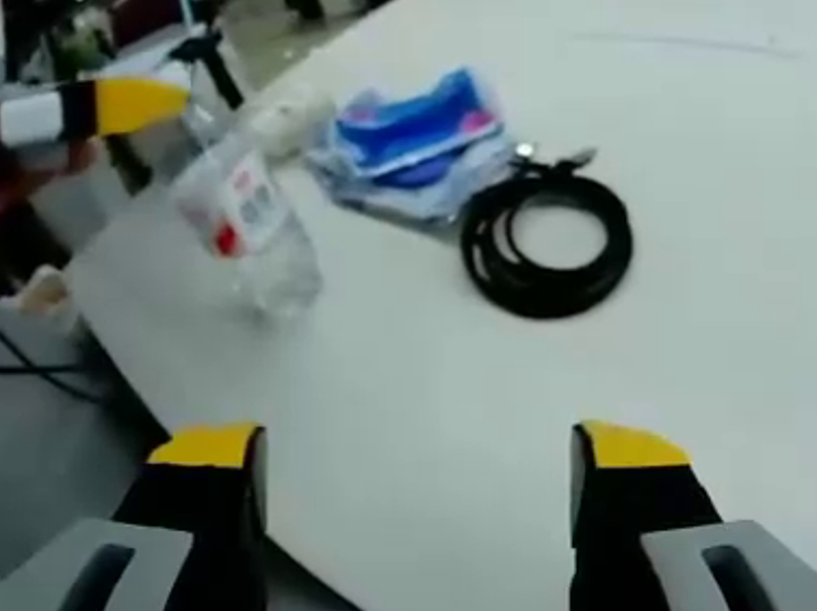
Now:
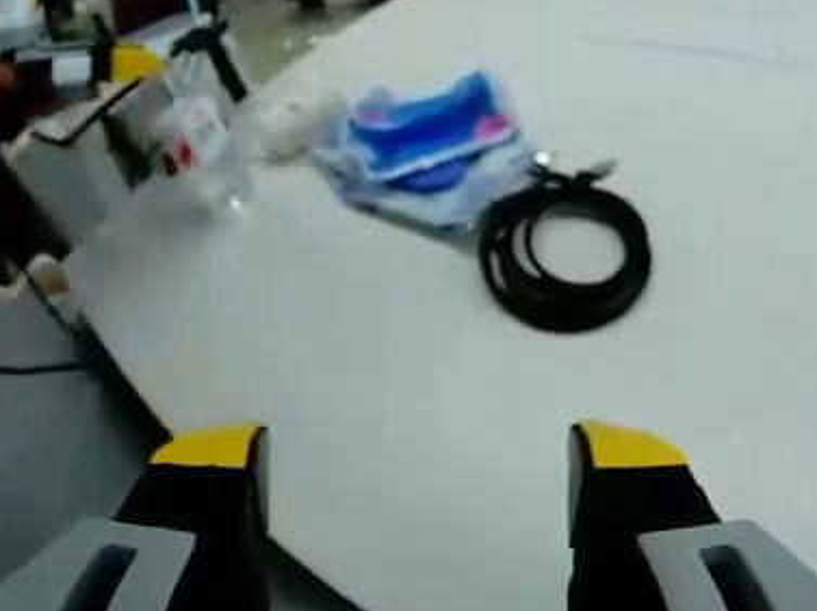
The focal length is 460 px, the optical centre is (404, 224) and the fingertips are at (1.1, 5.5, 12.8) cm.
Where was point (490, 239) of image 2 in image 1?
[473, 230]
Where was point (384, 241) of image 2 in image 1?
[373, 237]
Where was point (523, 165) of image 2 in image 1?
[505, 158]
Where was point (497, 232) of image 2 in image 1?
[479, 224]
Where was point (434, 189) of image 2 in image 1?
[419, 184]
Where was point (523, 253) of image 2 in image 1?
[504, 242]
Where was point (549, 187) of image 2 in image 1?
[529, 177]
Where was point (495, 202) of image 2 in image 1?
[476, 194]
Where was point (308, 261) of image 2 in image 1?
[299, 258]
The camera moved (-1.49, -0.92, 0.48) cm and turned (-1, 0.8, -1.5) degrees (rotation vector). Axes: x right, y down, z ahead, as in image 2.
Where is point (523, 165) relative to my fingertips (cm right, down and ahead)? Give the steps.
Same point in image 1: (505, 158)
Lens distortion: small
With the camera's turn undone = (505, 158) rotated by (1, -0.8, 1.5) degrees = (500, 153)
Disparity in x = 500 − 523 = -23 px
Pixels from centre = 500 − 404 = 96 px
Depth = (focal length × move right − pixels from centre × move ahead) / disparity = (460 × (-1.49) − 96 × 0.48) / (-23) = (-685.4 − 46.08) / (-23) = -731.48 / (-23) = 31.8 cm
Right of the camera ≈ 8.5 cm
Down from the camera ≈ -4.2 cm
From the fingertips = (right, down, depth) − fingertips = (8.5, -4.2, 31.8) − (1.1, 5.5, 12.8) = (7.4, -9.7, 19.0) cm
Between the fingers? no
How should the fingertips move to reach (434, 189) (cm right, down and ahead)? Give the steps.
Same point in image 1: (419, 184)
Lens distortion: small
With the camera's turn undone = (419, 184) rotated by (1, -0.8, 1.5) degrees = (414, 176)
Disparity in x = 414 − 434 = -20 px
Pixels from centre = 414 − 404 = 10 px
Depth = (focal length × move right − pixels from centre × move ahead) / disparity = (460 × (-1.49) − 10 × 0.48) / (-20) = (-685.4 − 4.8) / (-20) = -690.2 / (-20) = 34.5 cm
Right of the camera = (x − centre x) × depth / focal length = (434 − 404) × 34.5 / 460 = 2.2 cm
Down from the camera = (y − centre y) × depth / focal length = (189 − 224) × 34.5 / 460 = -2.6 cm
From the fingertips = (right, down, depth) − fingertips = (2.2, -2.6, 34.5) − (1.1, 5.5, 12.8) = (1.1, -8.1, 21.7) cm
Between the fingers? no
